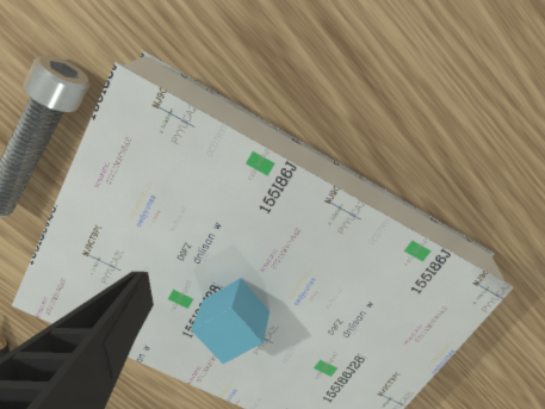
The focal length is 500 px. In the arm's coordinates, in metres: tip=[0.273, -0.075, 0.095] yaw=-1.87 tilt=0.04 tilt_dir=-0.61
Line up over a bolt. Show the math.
Bolt: pixel (37, 124)
Going straight down, the gripper lands at: (355, 121)
Error right in the picture ~ -0.153 m
Error up in the picture ~ 0.001 m
Picture right, in the arm's axes = (cos(yaw), sin(yaw)) = (cos(-1.87), sin(-1.87)) = (-0.295, -0.956)
Picture up, in the arm's axes = (-sin(yaw), cos(yaw)) = (0.956, -0.295)
Move = error right * picture right + error up * picture up = -0.153 * (-0.295, -0.956) + 0.001 * (0.956, -0.295) = (0.046, 0.146) m
Goal = tip + move = (0.273, -0.075) + (0.046, 0.146) = (0.319, 0.071) m
Length of the move = sqrt(0.046**2 + 0.146**2) = 0.153 m
Already lined up (within 0.02 m)? 0.153 >= 0.02, so no
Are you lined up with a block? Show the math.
Block: pixel (231, 321)
Going straight down, the gripper lands at: (355, 121)
Error right in the picture ~ -0.058 m
Error up in the picture ~ -0.081 m
Picture right, in the arm's axes = (cos(yaw), sin(yaw)) = (cos(-1.87), sin(-1.87)) = (-0.295, -0.956)
Picture up, in the arm's axes = (-sin(yaw), cos(yaw)) = (0.956, -0.295)
Move = error right * picture right + error up * picture up = -0.058 * (-0.295, -0.956) + (-0.081) * (0.956, -0.295) = (-0.060, 0.079) m
Goal = tip + move = (0.273, -0.075) + (-0.060, 0.079) = (0.213, 0.004) m
Length of the move = sqrt((-0.060)**2 + 0.079**2) = 0.099 m
Lined up (within 0.02 m)? 0.099 >= 0.02, so no
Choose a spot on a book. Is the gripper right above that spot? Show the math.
Book: pixel (270, 228)
Going straight down, the gripper lands at: (355, 121)
Error right in the picture ~ -0.042 m
Error up in the picture ~ -0.044 m
Picture right, in the arm's axes = (cos(yaw), sin(yaw)) = (cos(-1.87), sin(-1.87)) = (-0.295, -0.956)
Picture up, in the arm's axes = (-sin(yaw), cos(yaw)) = (0.956, -0.295)
Move = error right * picture right + error up * picture up = -0.042 * (-0.295, -0.956) + (-0.044) * (0.956, -0.295) = (-0.030, 0.053) m
Goal = tip + move = (0.273, -0.075) + (-0.030, 0.053) = (0.243, -0.022) m
Length of the move = sqrt((-0.030)**2 + 0.053**2) = 0.061 m
Lined up (within 0.02 m)? 0.061 >= 0.02, so no
